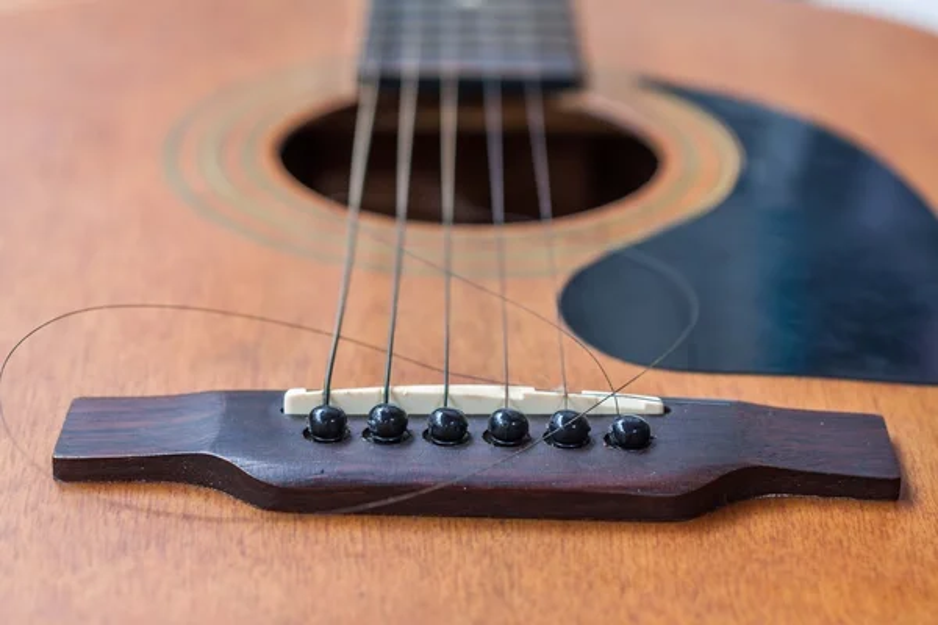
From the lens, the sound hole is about 494 mm away.
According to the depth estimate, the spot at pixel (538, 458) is 318 mm from the camera.
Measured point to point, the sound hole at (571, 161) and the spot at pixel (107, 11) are 138 mm apart.
